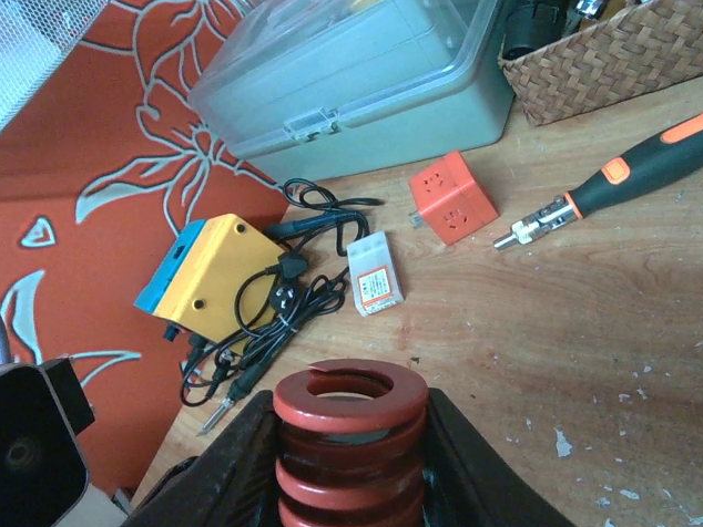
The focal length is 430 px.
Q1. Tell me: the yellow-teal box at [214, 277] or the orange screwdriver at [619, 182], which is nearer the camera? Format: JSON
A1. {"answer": "orange screwdriver"}

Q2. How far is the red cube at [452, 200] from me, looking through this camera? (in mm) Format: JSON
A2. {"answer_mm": 396}

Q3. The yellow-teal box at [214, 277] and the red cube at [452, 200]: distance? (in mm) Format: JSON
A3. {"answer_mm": 285}

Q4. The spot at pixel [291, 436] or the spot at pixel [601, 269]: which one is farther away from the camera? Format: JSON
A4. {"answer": "spot at pixel [601, 269]"}

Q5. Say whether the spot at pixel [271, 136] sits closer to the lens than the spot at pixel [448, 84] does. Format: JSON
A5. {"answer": false}

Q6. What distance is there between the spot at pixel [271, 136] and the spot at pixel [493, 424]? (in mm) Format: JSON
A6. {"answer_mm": 461}

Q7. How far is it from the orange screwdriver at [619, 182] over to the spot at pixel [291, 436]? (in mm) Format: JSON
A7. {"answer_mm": 341}

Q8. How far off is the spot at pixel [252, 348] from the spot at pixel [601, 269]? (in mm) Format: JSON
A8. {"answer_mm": 367}

